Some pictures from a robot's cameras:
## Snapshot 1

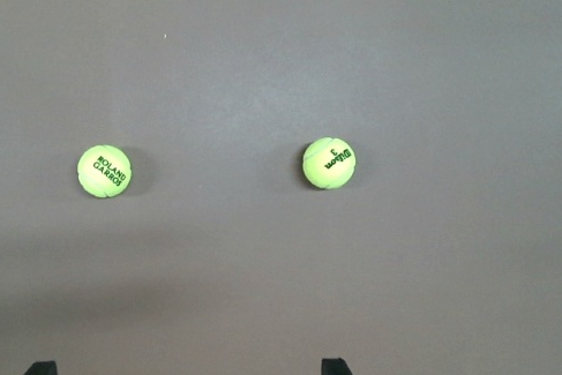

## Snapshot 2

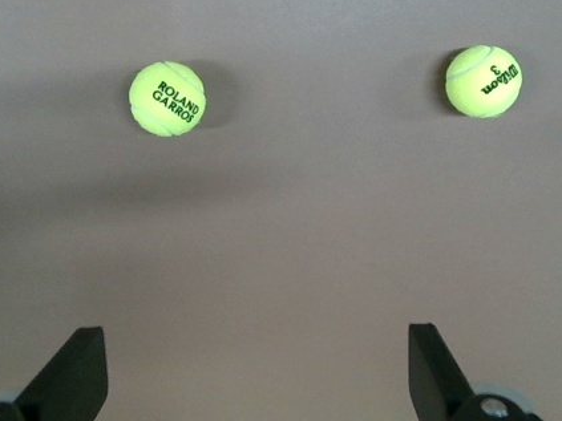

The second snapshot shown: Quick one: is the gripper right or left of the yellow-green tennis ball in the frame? left
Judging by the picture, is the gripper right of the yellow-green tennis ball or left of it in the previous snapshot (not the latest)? right
